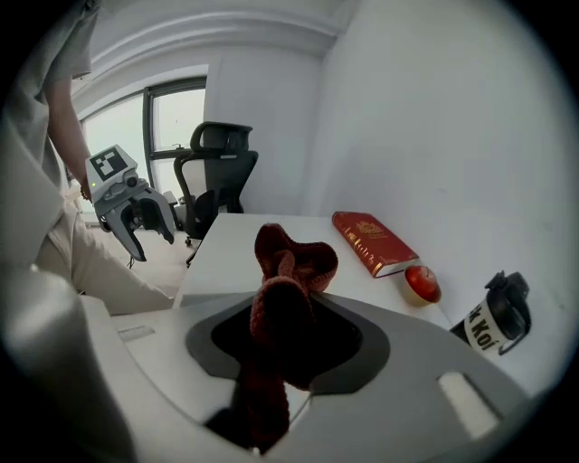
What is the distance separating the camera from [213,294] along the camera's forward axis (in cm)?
22.7

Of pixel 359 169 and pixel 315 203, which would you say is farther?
pixel 315 203

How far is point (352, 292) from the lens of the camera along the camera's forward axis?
27.0cm

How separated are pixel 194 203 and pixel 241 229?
573mm

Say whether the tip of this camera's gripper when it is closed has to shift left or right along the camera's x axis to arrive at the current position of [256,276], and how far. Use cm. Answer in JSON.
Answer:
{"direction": "left", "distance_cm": 6.5}

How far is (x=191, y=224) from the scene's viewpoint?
819 mm

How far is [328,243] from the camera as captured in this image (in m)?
0.41

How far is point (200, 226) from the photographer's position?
2.808ft

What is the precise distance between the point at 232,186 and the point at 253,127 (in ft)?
2.17

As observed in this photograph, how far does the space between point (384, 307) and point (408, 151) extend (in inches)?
18.69

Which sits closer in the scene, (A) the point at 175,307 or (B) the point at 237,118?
(A) the point at 175,307

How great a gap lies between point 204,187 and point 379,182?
1033 mm

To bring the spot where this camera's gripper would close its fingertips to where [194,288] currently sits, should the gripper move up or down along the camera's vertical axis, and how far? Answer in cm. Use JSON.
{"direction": "down", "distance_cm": 6.8}

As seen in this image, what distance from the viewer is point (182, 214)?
3.076 ft

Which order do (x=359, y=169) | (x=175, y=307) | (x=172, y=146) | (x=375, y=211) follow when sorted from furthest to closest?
(x=172, y=146), (x=359, y=169), (x=375, y=211), (x=175, y=307)

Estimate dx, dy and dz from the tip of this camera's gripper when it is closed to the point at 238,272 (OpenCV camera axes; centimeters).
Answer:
(-10.6, 4.5, 17.5)

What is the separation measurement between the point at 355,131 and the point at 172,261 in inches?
71.08

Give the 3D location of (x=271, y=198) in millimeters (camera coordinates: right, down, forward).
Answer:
(-194, -322, 1456)

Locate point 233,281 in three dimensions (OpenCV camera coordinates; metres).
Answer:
(-0.116, 0.112, 0.261)

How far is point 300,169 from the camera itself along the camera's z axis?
1321 mm

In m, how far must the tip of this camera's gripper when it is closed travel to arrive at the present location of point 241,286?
0.19

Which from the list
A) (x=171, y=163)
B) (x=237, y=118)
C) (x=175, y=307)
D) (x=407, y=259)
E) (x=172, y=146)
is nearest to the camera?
(x=175, y=307)

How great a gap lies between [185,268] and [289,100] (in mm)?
1835

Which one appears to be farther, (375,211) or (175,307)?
(375,211)

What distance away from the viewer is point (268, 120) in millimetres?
1055

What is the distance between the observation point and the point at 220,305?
0.07 m

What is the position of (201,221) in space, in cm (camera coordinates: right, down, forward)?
(-60.7, -4.8, 84.2)
